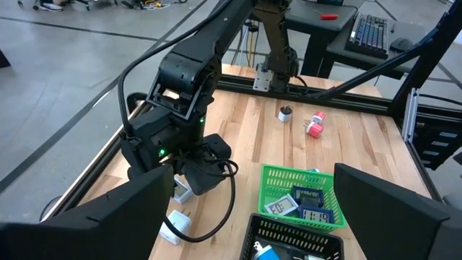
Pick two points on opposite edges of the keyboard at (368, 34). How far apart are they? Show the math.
Actual span ≈ 14.4 cm
Edges: (351, 30), (388, 39)
Span in the image = √((388 − 351)² + (39 − 30)²) = 38 px
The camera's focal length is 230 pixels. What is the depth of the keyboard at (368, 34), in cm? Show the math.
Distance = focal length × actual span / span in the image = 230 × 14.4 / 38 = 87.2 cm
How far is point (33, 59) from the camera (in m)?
2.46
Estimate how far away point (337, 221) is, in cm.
41.1
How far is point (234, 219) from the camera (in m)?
0.45
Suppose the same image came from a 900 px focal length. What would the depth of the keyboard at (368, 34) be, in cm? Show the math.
Distance = focal length × actual span / span in the image = 900 × 14.4 / 38 = 341.1 cm
